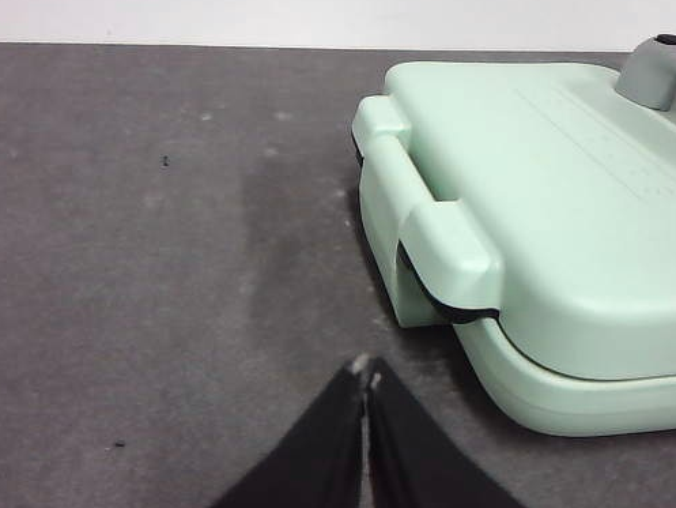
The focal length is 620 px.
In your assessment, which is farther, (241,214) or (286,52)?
(286,52)

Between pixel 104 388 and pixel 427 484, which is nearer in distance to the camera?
pixel 427 484

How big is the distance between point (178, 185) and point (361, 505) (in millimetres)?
258

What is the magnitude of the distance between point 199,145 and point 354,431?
403 millimetres

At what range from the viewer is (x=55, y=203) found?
15.42 inches

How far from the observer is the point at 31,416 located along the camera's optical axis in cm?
26.0

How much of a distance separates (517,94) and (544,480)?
212mm

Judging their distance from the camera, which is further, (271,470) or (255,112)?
(255,112)

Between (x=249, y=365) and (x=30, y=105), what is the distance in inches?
13.78

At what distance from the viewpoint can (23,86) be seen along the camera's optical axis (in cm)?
54.5

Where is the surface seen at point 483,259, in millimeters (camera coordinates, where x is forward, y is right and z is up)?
(231, 55, -2)

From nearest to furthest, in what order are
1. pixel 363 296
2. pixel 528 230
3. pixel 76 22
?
pixel 528 230 < pixel 363 296 < pixel 76 22

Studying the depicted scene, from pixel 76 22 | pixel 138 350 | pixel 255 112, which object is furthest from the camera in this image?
pixel 76 22

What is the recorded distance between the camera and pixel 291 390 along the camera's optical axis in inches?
10.94

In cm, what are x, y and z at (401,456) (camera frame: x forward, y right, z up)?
(8.4, 0.9, -2.7)

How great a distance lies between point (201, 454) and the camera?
24.9 centimetres

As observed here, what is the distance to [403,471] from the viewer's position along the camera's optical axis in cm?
8.1

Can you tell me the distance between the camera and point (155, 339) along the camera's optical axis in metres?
0.299

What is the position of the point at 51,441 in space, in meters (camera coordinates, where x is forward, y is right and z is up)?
(0.251, -0.112, -0.073)

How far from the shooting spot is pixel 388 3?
2.212ft

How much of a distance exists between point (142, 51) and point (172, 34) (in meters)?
0.036

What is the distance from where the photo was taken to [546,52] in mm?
728

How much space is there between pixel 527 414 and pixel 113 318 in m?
0.199
